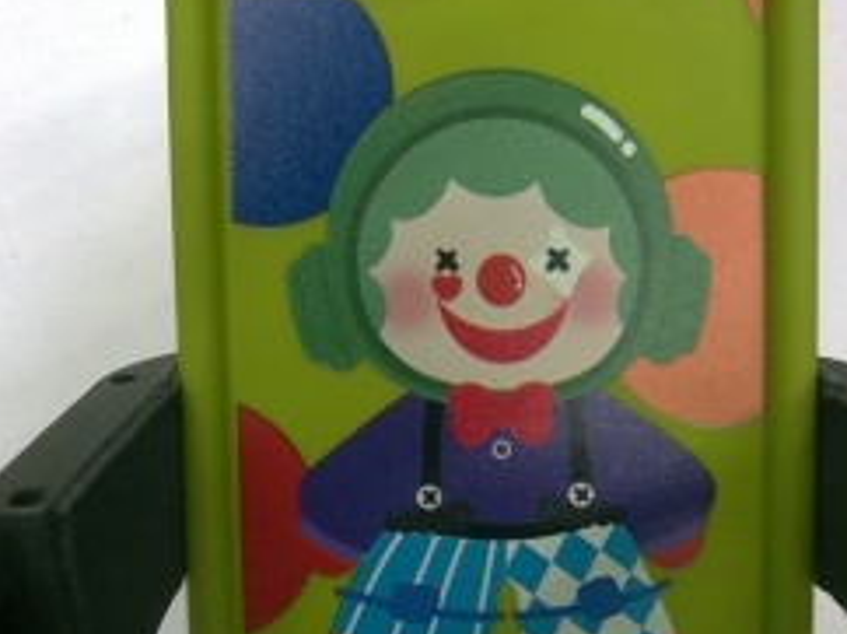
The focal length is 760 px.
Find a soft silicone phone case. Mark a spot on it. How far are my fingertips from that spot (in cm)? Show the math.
Where the fingertips would meet: pixel (492, 394), depth ~ 11.4 cm
Soft silicone phone case: pixel (491, 110), depth ~ 8.1 cm
Forward = object depth - fingertip depth = 8.1 - 11.4 = -3.3 cm
Right of the fingertips ~ -0.3 cm
Down from the fingertips ~ -3.2 cm
Straight-line distance = sqrt(forward**2 + right**2 + down**2) = sqrt((-3.3)**2 + (-0.3)**2 + (-3.2)**2) = 4.6 cm
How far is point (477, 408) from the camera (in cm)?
8.4
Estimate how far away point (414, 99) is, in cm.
8.1
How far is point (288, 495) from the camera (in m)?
0.085
